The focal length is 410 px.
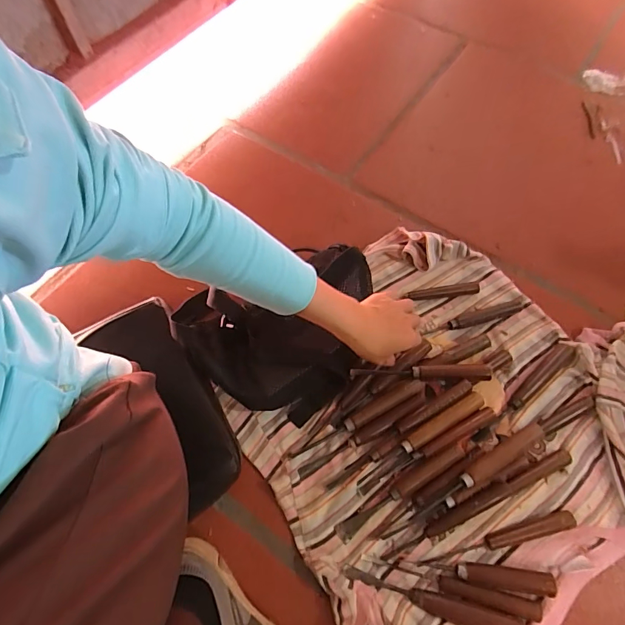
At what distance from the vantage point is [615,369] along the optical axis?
569 millimetres

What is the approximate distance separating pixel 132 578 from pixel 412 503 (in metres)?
0.347

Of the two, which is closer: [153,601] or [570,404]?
[153,601]

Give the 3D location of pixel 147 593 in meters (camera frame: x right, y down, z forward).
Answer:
(-0.096, 0.163, 0.238)

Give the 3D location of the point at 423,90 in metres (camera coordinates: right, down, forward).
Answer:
(0.246, -0.489, 0.904)

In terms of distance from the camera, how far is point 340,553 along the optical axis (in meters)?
0.467

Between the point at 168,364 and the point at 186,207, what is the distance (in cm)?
24.1

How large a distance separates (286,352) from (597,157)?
0.784 meters

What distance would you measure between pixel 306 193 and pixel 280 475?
48.6cm

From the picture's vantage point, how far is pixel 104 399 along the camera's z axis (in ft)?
0.977

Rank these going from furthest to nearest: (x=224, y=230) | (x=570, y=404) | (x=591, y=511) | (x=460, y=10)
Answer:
(x=460, y=10)
(x=570, y=404)
(x=591, y=511)
(x=224, y=230)

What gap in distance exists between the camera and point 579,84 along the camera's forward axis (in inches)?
38.12

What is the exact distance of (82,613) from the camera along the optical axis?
0.626 ft

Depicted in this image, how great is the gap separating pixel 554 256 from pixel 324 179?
0.452 metres

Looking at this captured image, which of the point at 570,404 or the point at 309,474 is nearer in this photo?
the point at 309,474

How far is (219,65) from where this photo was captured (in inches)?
36.93

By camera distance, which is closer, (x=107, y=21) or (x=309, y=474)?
(x=309, y=474)

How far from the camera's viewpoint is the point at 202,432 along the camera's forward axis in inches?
17.80

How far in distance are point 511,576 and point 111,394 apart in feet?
1.514

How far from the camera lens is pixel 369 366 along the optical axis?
0.550 m

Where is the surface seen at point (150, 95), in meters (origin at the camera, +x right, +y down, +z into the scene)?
(-0.310, -0.416, 0.786)

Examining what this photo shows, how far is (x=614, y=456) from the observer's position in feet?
1.700

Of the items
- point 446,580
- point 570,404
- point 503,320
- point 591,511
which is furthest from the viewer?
point 503,320
